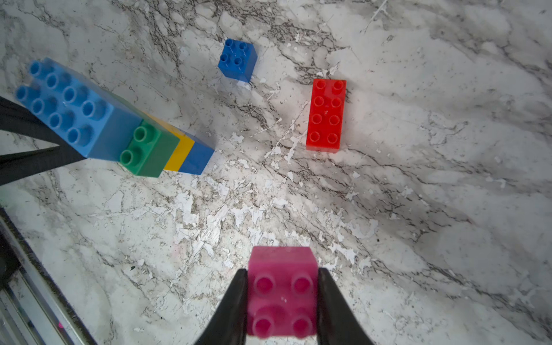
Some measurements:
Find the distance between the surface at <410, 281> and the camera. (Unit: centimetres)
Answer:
17.8 centimetres
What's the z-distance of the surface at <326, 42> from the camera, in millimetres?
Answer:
212 millimetres
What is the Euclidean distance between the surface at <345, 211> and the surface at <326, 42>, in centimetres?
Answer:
17.0 centimetres
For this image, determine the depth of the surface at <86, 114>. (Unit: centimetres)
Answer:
10.8 centimetres
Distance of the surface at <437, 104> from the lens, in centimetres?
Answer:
18.9 centimetres
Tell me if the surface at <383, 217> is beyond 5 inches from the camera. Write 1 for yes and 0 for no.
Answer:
1
